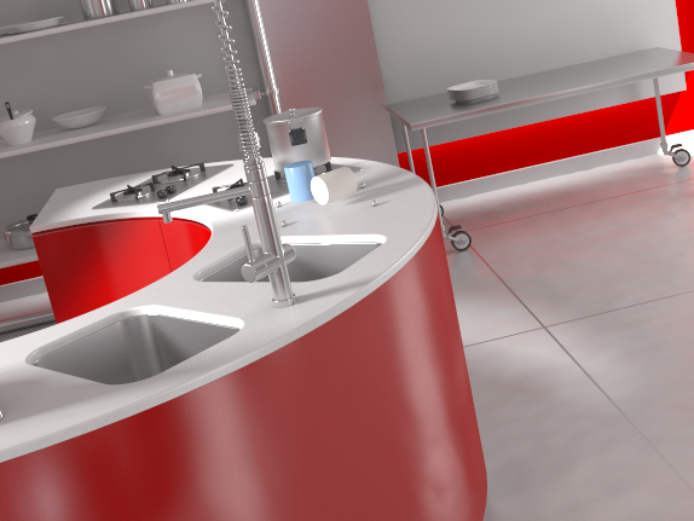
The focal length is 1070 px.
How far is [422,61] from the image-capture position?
571cm

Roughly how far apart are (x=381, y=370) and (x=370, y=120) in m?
3.56

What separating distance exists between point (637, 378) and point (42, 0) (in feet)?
11.6

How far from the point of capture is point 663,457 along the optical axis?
3052 millimetres

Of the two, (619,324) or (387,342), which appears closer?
(387,342)

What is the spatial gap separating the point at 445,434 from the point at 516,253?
8.61 feet

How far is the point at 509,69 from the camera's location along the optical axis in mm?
5777

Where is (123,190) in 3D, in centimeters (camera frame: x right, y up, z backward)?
(-74, 23, -357)

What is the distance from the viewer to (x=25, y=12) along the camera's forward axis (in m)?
5.40

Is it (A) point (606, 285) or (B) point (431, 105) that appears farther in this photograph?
(B) point (431, 105)

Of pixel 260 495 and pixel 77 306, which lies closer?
pixel 260 495

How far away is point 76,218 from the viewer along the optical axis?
347 centimetres

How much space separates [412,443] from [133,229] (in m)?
1.41

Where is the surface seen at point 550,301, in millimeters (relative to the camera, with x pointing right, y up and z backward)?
(833, -168, -4375)

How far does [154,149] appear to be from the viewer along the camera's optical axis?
223 inches

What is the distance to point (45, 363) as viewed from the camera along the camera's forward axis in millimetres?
2287

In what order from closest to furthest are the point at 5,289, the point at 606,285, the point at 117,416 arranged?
the point at 117,416, the point at 606,285, the point at 5,289

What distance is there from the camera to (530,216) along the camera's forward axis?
5581 millimetres

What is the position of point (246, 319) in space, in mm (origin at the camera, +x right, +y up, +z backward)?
(-202, -118, -2179)

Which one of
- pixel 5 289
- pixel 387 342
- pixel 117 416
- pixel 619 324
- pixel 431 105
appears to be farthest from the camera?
pixel 5 289

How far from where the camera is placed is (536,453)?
3225mm

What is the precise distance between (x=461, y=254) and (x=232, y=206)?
224cm

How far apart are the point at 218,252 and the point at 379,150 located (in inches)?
123
